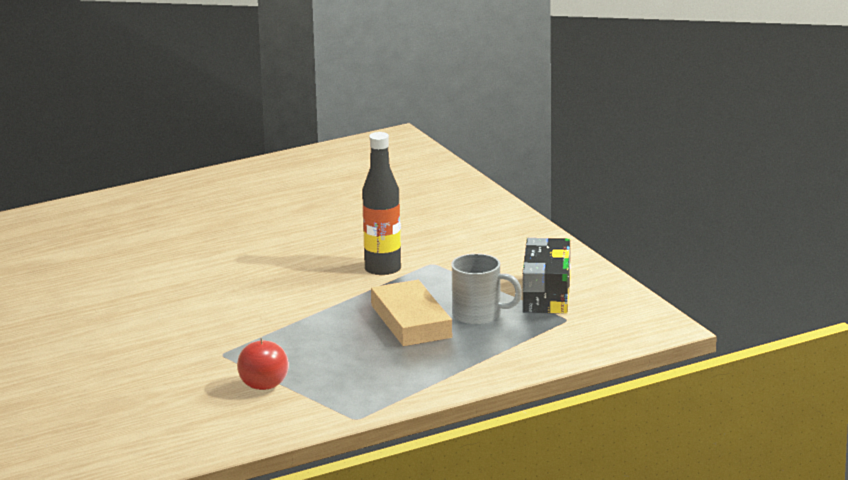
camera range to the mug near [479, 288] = 4.09 meters.
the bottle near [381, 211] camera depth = 4.23 meters.
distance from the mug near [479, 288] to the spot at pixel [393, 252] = 0.23 meters.
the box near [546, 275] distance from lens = 4.11 meters.
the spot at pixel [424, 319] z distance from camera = 4.06 meters.
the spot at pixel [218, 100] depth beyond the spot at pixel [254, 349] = 2.98 meters.
